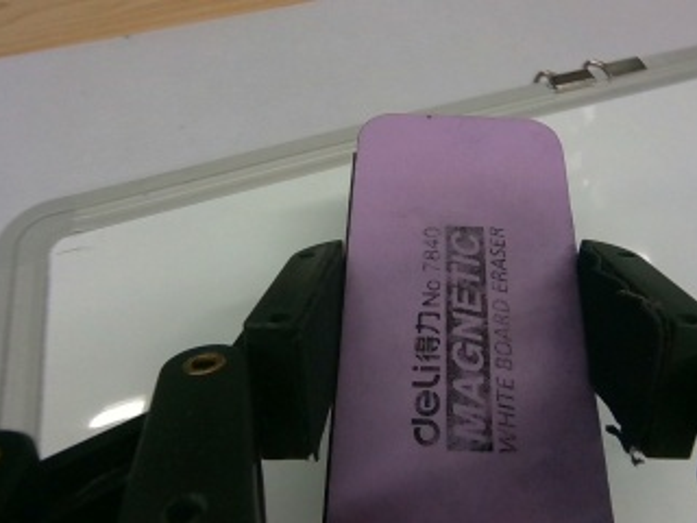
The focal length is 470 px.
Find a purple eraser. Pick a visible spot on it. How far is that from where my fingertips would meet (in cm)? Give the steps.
Where the fingertips would meet: at (456, 293), depth ≈ 11.4 cm
Purple eraser: at (469, 439), depth ≈ 7.8 cm
Ahead = object depth - fingertip depth = 7.8 - 11.4 = -3.6 cm
Right of the fingertips ≈ -0.1 cm
Down from the fingertips ≈ 2.2 cm
Total distance = √(ahead² + right² + down²) = √((-3.6)² + (-0.1)² + 2.2²) = 4.2 cm
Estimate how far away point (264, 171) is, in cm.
17.9
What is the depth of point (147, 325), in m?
0.150
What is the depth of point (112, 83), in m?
0.220
